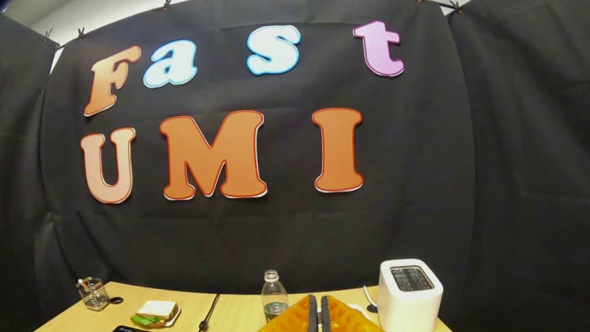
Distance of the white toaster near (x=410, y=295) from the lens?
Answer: around 42.6 centimeters
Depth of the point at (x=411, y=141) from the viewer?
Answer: around 82.6 centimeters
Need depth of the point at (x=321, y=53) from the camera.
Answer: around 84.1 centimeters
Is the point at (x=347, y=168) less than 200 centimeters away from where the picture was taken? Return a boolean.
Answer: true
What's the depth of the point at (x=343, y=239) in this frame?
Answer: around 80.8 centimeters
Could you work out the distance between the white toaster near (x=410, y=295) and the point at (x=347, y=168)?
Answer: around 49.0 centimeters
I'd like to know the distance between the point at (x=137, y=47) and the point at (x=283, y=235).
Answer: around 97.7 centimeters
